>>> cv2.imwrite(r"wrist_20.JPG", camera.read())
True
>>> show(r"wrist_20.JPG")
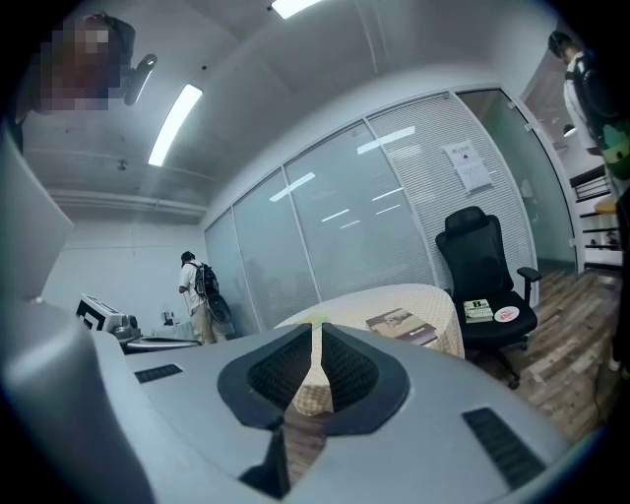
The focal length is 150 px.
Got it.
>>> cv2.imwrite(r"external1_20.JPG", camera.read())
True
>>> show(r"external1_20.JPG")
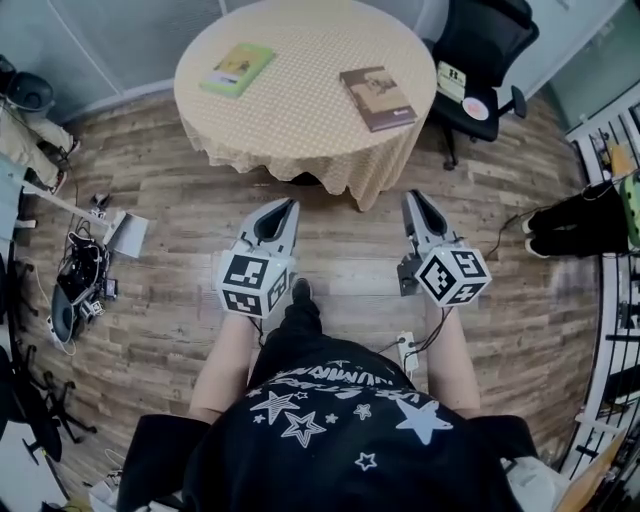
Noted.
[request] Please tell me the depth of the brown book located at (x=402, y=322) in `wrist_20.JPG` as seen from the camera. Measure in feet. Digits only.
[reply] 1.4
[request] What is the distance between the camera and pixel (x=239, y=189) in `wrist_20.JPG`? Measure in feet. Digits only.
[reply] 6.7
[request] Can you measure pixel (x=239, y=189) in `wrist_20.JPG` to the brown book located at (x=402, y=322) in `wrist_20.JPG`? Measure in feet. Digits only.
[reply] 8.1
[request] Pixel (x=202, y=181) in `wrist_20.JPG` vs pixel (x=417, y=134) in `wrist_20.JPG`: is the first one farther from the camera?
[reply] Yes.
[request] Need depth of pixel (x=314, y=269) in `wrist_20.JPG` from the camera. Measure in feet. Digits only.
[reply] 5.0
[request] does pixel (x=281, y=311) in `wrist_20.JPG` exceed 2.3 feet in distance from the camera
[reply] Yes.
